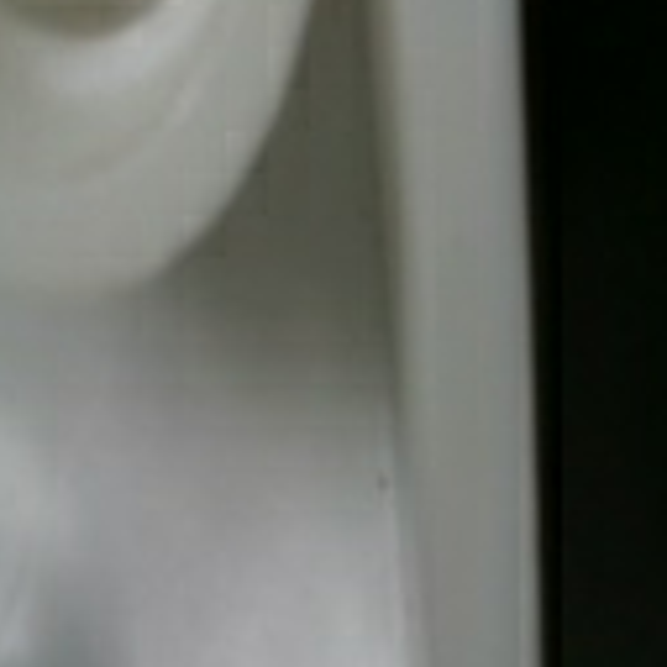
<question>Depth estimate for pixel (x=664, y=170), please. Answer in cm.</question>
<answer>7 cm</answer>
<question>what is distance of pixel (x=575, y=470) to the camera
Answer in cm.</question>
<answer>8 cm</answer>
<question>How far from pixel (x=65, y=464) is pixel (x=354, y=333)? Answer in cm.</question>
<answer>3 cm</answer>
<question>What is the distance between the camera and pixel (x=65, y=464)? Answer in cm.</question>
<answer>8 cm</answer>
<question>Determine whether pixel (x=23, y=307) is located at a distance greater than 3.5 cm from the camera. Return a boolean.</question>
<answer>True</answer>
